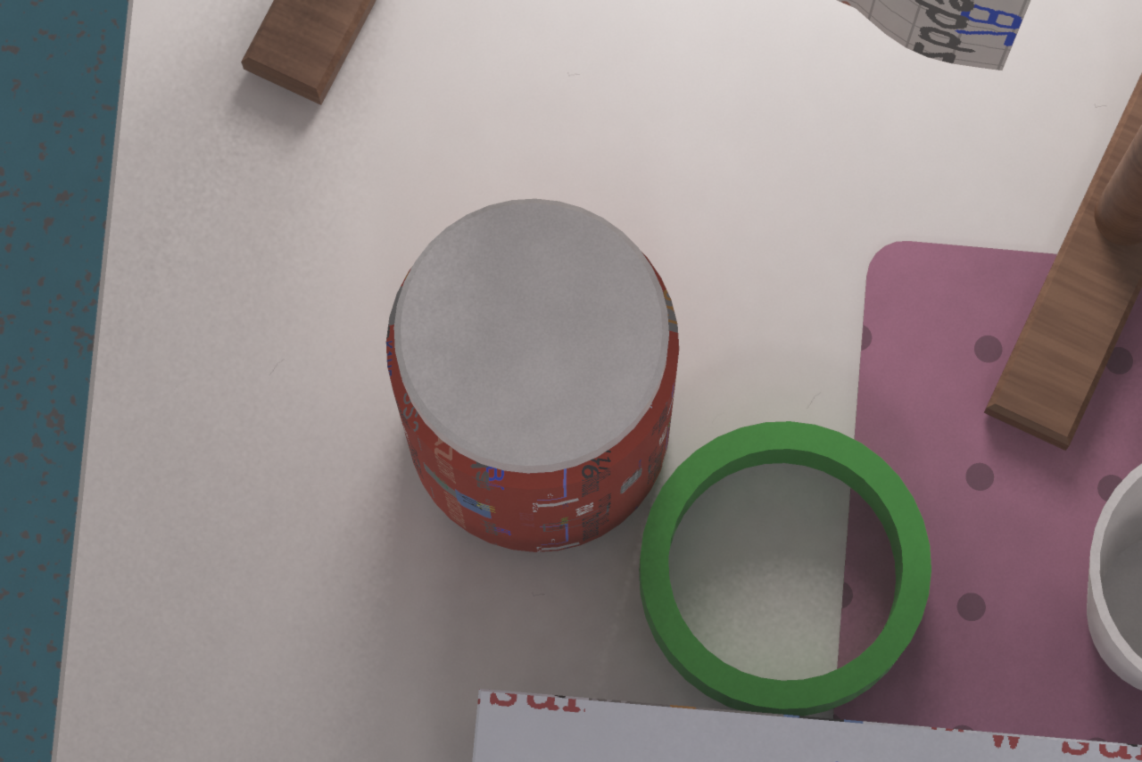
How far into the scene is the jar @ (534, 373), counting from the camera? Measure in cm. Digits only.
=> 90.7
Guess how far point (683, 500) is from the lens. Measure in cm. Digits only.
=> 101.0
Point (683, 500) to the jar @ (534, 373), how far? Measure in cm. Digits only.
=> 12.1
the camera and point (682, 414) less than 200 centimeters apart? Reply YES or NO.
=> YES
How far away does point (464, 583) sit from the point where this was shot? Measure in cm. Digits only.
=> 103.1
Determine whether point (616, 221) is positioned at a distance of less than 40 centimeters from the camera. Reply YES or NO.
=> NO
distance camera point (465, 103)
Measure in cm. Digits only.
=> 106.8
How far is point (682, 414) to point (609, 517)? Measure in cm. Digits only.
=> 5.8
